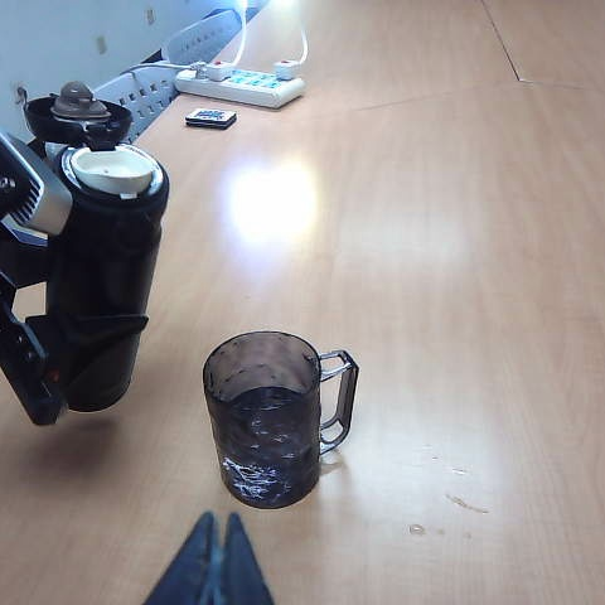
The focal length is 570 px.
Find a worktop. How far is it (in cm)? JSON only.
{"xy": [512, 314], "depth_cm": 55.1}
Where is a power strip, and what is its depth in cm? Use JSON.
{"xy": [236, 81], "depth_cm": 117.9}
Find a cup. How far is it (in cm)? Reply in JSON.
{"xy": [269, 435], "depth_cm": 36.1}
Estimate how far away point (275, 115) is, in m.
1.094
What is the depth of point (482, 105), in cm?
104.6
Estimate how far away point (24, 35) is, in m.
2.946
